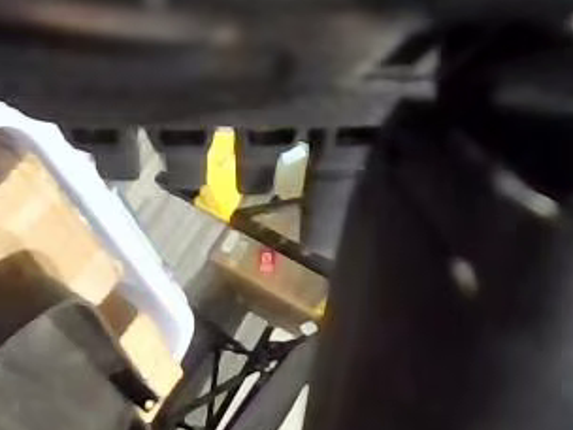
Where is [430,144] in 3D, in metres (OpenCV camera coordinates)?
(0.013, -0.006, 0.052)

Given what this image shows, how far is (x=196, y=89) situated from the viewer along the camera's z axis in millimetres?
58

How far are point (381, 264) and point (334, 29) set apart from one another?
0.023 metres

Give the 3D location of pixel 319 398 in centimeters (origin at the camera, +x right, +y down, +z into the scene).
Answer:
(0.4, 2.2, 6.7)

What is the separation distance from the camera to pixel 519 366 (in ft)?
0.162

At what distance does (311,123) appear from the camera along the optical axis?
2.79 inches

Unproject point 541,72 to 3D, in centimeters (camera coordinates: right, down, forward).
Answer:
(2.2, -1.2, 5.2)

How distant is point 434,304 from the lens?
0.053m

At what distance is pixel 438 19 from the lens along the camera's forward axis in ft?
0.166

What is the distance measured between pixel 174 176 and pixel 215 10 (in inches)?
2.68

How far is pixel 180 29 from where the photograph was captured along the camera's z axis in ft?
0.160

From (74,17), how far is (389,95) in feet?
0.106

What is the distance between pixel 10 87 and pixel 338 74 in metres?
0.035

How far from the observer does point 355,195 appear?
6.2cm

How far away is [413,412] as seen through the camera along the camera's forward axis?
55 millimetres

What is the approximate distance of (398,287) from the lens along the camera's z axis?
2.21 inches
